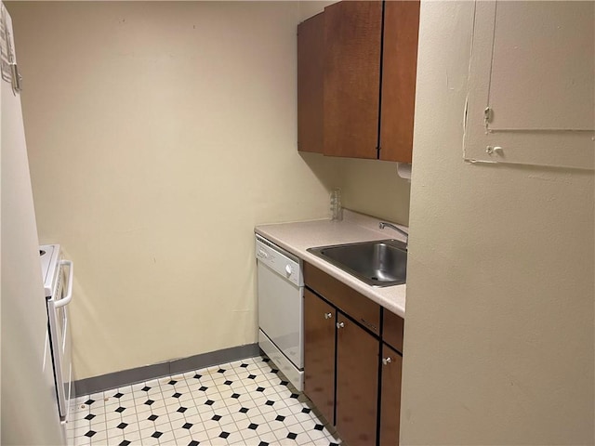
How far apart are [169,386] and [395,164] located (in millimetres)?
1863

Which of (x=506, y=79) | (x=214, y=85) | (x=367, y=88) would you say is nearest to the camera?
(x=506, y=79)

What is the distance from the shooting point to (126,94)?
2.46 meters

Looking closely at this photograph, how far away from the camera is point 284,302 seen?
100 inches

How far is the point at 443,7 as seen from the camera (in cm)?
101

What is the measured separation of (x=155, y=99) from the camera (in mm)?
2525

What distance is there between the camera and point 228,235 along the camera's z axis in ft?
9.32

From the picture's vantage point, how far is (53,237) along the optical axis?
2443mm

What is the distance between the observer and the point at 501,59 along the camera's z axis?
88cm

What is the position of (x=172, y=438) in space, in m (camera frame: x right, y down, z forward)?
(-0.62, 1.07, 2.29)

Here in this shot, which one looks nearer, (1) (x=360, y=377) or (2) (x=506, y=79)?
(2) (x=506, y=79)

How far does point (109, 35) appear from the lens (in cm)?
237

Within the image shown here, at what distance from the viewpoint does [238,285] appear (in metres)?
2.93

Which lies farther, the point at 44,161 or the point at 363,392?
the point at 44,161

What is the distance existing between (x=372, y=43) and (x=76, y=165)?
1.63 metres

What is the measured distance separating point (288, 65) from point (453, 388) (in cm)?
222

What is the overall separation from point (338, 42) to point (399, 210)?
94 centimetres

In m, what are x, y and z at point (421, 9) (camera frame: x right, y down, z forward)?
(0.30, -0.51, 1.09)

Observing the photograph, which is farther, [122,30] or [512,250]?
[122,30]

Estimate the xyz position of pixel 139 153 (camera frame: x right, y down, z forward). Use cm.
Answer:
(-87, -38, 254)

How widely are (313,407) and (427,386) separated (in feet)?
5.02

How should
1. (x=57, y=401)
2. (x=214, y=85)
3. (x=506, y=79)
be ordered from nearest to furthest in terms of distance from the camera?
(x=506, y=79), (x=57, y=401), (x=214, y=85)

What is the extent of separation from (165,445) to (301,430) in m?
0.67
